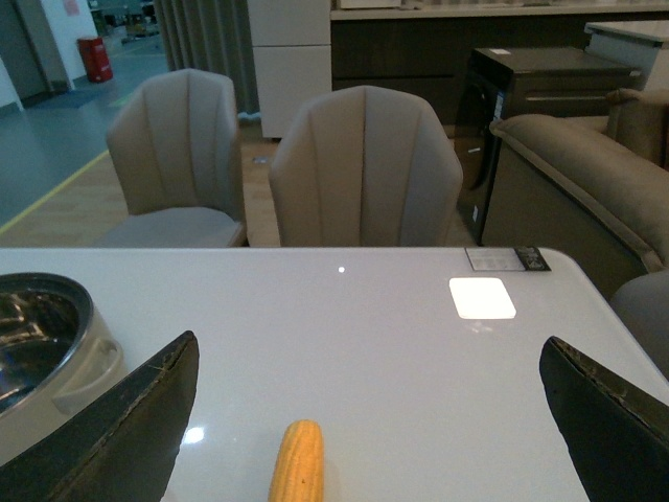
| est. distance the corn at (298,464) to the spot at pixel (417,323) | 0.312 metres |
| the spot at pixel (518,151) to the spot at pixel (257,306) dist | 1.312 metres |
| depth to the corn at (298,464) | 0.371 metres |
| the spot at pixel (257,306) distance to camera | 0.660 metres |
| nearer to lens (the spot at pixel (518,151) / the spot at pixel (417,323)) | The spot at pixel (417,323) |
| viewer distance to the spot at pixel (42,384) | 0.347 metres |
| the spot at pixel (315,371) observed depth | 0.547 metres |
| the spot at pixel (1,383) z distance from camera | 0.475 metres |
